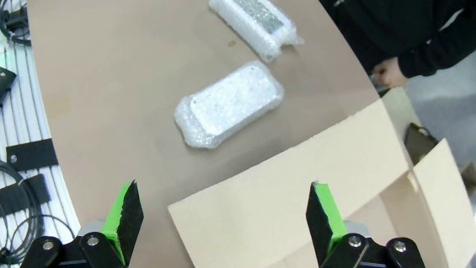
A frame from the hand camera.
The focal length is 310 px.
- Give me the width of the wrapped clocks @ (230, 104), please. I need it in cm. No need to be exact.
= 8
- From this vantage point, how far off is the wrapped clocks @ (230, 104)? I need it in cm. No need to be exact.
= 46
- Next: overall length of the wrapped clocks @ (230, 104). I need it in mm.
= 173
